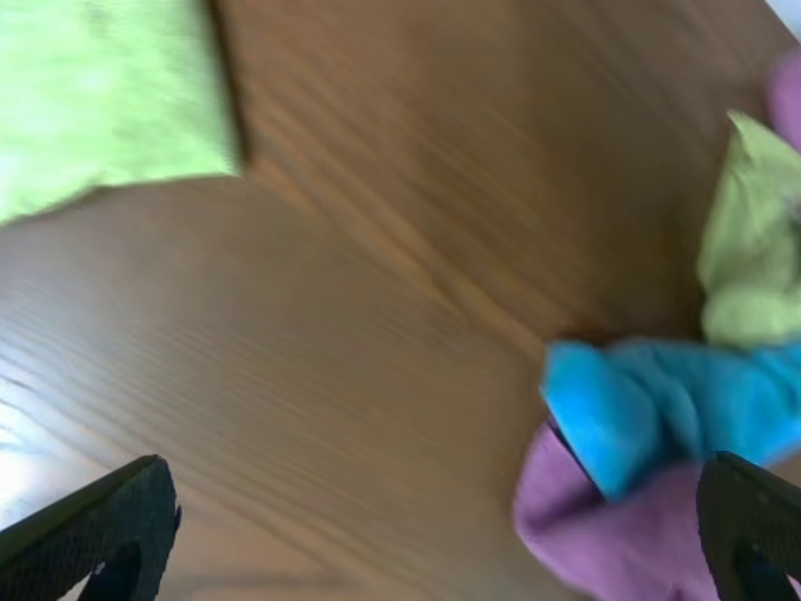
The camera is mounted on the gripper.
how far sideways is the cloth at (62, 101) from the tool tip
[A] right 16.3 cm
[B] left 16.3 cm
B
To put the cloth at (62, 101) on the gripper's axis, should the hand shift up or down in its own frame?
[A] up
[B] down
A
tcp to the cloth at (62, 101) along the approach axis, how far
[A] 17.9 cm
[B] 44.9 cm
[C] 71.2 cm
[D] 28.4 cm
A
